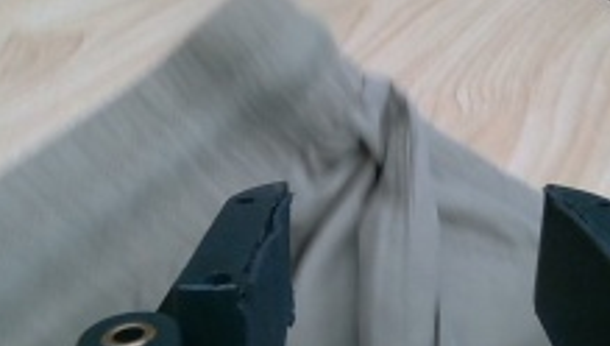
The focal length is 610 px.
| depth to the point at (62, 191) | 9in |
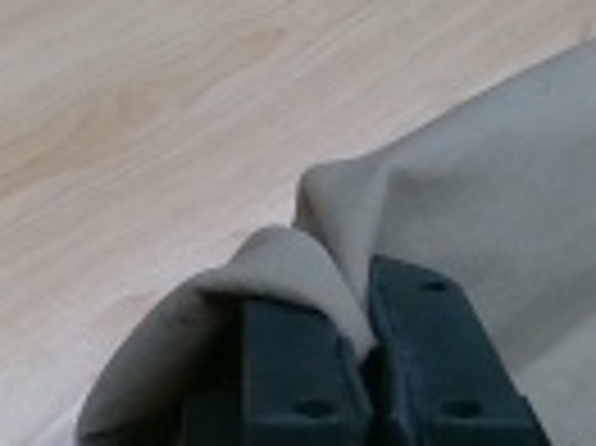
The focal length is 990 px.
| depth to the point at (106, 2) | 13in |
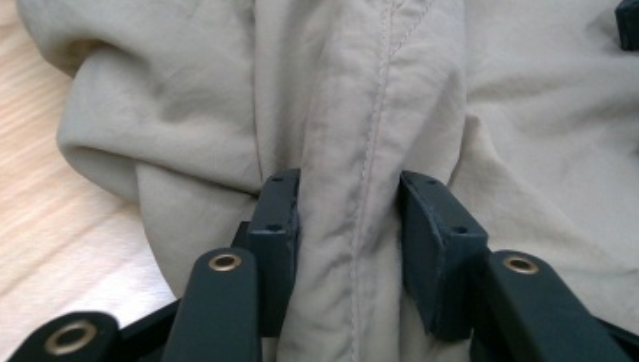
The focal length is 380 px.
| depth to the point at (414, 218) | 3in |
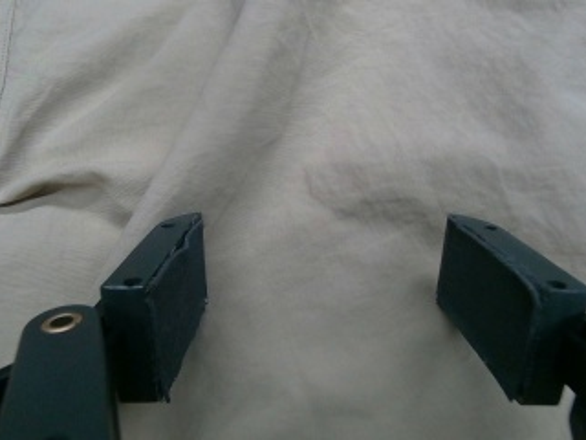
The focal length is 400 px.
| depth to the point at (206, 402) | 3in |
